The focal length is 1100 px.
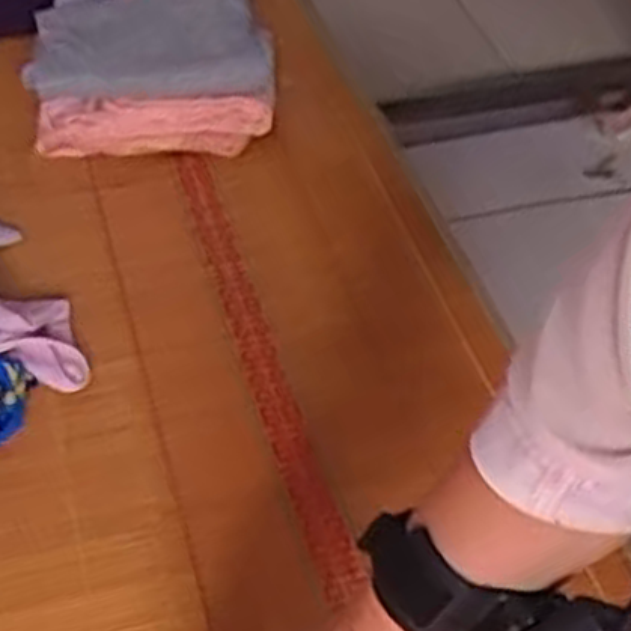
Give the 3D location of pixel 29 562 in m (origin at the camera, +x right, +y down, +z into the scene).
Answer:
(-0.164, 0.141, 0.611)

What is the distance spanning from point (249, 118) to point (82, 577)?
0.44m

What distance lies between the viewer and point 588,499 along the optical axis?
363 mm

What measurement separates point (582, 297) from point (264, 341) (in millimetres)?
428

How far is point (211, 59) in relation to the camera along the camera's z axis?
35.72 inches

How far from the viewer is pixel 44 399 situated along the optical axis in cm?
69.7

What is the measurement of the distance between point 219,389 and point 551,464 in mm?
391

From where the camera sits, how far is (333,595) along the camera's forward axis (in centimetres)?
61.1

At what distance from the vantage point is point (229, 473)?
0.67 metres

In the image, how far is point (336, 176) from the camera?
912 mm

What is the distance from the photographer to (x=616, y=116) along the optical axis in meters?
2.12

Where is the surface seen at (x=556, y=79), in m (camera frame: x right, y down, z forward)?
(0.440, -0.427, 2.111)

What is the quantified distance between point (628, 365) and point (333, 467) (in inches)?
13.75

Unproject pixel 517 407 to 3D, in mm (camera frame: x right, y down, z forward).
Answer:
(68, 31, 372)

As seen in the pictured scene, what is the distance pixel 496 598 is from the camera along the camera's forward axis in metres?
0.40

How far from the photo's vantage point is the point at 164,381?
2.381 ft

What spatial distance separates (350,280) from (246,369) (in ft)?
0.41

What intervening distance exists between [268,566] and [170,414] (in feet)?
0.44
